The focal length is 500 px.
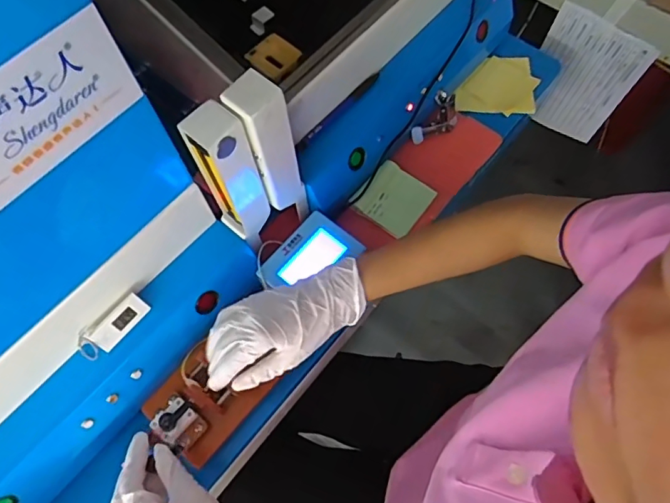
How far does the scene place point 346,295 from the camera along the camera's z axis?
18.54 inches

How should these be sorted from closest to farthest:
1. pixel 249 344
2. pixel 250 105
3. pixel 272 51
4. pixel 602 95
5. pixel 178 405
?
pixel 250 105 → pixel 249 344 → pixel 178 405 → pixel 272 51 → pixel 602 95

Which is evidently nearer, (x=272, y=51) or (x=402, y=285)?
(x=402, y=285)

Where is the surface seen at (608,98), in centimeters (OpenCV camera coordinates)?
(41.4, -23.1, 75.0)

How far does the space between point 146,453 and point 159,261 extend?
182mm

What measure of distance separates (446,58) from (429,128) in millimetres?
87

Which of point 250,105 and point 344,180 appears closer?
point 250,105

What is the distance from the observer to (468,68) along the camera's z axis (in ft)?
2.331

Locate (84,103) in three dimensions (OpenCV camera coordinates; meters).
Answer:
(-0.159, -0.094, 0.315)

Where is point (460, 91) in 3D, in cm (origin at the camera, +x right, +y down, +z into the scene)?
(16.8, -21.4, 66.2)

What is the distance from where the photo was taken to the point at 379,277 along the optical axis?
1.617 feet

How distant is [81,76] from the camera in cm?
30.2

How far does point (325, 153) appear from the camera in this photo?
0.559 m

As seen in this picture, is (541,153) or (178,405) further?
(541,153)

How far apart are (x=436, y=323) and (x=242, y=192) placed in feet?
2.657

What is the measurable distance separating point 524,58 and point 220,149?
0.501 meters

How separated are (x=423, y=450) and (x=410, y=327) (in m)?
0.726

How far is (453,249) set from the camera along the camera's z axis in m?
0.482

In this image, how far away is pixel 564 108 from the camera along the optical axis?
80.2 centimetres

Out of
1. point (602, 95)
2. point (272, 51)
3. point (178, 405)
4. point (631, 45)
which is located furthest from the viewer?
point (602, 95)

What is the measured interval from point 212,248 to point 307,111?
17.6 cm

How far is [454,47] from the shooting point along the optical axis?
0.618 m

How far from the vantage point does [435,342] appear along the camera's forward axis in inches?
47.16
